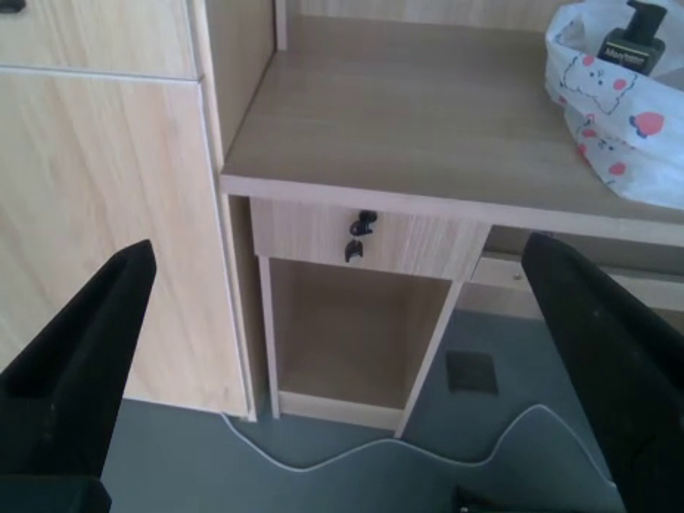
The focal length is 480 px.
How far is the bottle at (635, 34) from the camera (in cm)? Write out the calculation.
Real size ≈ 5.5 cm
Endpoints: (618, 28), (664, 45)
Size in the image = sqrt((664 - 618)^2 + (45 - 28)^2) = 49 px
Depth = focal length * real size / size in the image = 480 * 5.5 / 49 = 53.9 cm
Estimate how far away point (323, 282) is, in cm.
113.9
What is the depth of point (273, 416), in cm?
106.2
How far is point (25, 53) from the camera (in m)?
0.474
